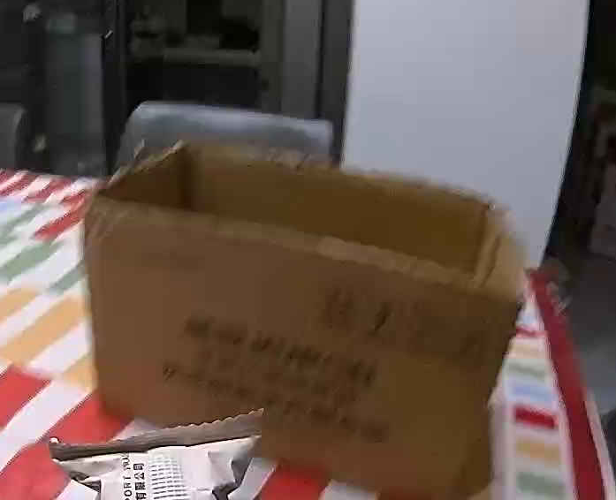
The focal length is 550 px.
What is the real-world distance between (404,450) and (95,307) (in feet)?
0.623

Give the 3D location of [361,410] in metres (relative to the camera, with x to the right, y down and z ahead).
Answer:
(0.029, 0.080, 0.272)

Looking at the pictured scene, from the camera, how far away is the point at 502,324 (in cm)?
23.3

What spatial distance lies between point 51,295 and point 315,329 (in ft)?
1.021

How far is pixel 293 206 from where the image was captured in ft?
1.283

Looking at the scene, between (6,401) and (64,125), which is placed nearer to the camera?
(6,401)

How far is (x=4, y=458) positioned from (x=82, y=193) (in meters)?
0.530

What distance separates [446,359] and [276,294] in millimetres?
86

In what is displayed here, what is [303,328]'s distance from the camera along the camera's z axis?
0.262m

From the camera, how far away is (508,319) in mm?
232

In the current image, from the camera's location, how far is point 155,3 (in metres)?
3.595

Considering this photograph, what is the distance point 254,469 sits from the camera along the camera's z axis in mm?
301

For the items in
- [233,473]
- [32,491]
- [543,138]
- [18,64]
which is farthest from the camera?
[18,64]

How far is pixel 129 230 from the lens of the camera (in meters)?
0.264

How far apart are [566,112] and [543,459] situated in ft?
3.818

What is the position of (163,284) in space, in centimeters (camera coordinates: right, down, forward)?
(-7.4, 1.7, 27.3)

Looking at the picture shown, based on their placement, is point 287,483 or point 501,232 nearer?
point 287,483

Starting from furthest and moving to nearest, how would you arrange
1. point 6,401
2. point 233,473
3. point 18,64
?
point 18,64 > point 6,401 > point 233,473

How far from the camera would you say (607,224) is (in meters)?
3.129

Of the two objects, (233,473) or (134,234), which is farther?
(134,234)

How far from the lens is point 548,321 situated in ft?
1.793

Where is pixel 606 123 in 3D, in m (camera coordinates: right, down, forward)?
(2.039, -0.941, 3.226)

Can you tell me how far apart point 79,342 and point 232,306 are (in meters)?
0.198
